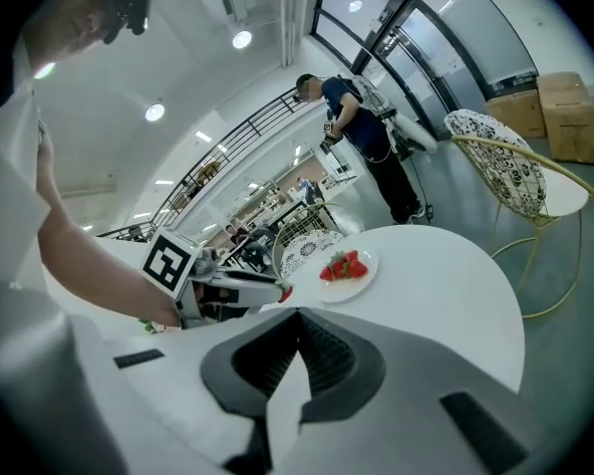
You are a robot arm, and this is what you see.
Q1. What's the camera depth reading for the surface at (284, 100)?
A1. Roughly 12.3 ft from the viewpoint.

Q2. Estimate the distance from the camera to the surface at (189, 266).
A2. That's 0.5 ft.

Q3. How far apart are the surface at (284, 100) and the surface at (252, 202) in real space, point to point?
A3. Roughly 11.2 ft.

